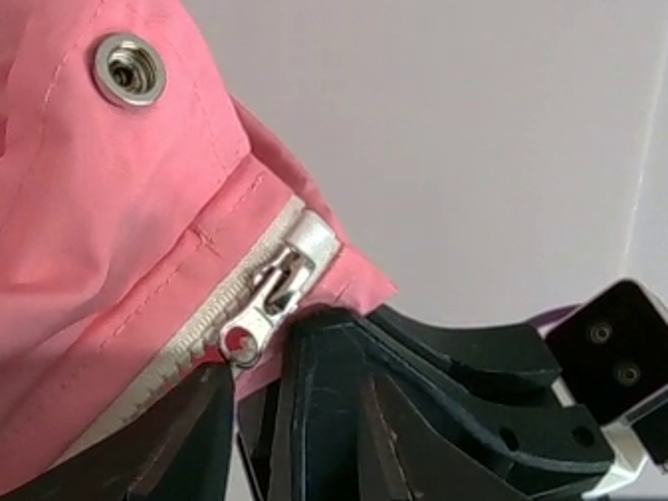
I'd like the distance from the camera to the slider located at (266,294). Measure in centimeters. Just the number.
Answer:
14.1
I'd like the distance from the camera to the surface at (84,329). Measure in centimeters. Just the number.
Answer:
12.8
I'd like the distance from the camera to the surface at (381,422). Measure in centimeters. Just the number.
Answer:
11.0
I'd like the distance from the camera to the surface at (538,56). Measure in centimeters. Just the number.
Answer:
67.9
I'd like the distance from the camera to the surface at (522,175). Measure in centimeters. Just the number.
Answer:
69.0
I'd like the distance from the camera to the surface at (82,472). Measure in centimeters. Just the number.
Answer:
9.0
